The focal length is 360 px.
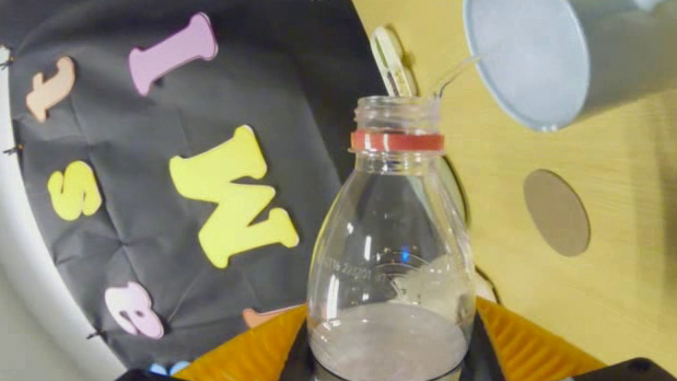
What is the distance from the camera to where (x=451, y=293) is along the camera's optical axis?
4.16 inches

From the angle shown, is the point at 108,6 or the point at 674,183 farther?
the point at 108,6

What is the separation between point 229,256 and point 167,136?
41.2 cm

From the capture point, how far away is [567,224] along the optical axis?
0.993 ft

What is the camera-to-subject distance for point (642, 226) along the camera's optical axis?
18.7 centimetres

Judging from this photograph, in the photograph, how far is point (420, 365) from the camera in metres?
0.103

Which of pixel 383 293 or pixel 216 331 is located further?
pixel 216 331

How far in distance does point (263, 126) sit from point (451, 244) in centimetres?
81.8

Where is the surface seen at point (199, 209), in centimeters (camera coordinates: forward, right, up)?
(93.4, -38.3, -6.5)

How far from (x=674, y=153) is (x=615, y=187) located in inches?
2.98

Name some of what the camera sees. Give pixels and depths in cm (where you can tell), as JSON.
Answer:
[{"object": "cream clip", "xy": [392, 60], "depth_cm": 60.3}, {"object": "clear plastic bottle", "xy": [392, 283]}, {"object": "light grey-blue cup", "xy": [583, 35], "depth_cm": 7.3}, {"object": "thin stream", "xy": [456, 72], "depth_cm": 40.8}, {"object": "round brown coaster", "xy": [557, 211], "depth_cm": 31.4}]

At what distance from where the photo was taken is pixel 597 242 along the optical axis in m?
0.257

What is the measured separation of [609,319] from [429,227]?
328 mm

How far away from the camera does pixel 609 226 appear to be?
23.0 cm

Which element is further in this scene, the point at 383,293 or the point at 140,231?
the point at 140,231

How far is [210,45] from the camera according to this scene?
84.4 cm

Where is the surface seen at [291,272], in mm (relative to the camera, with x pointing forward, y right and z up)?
(949, -132, -254)

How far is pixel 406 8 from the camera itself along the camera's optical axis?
45.8 centimetres
